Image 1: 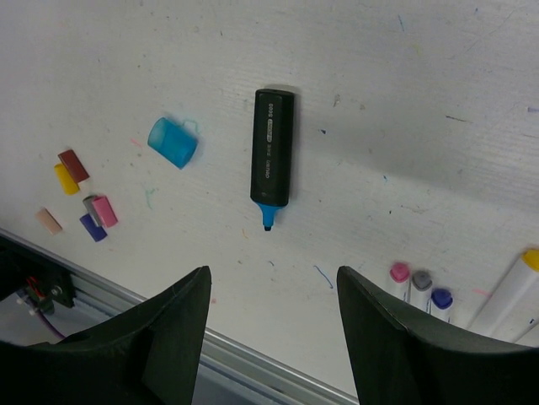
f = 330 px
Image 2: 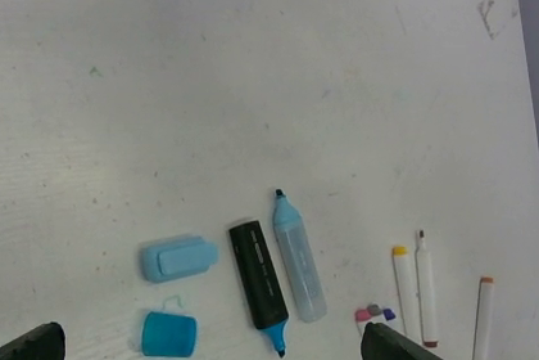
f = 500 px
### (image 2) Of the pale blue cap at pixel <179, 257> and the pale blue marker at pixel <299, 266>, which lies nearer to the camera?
The pale blue cap, I think.

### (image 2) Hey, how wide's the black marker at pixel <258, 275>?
I'd estimate 0.025m.

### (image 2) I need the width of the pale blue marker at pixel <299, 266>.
The pale blue marker at pixel <299, 266>: about 0.023m.

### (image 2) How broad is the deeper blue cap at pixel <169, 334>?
About 0.034m.

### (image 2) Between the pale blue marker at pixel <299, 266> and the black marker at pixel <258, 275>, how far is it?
Just about 0.038m.

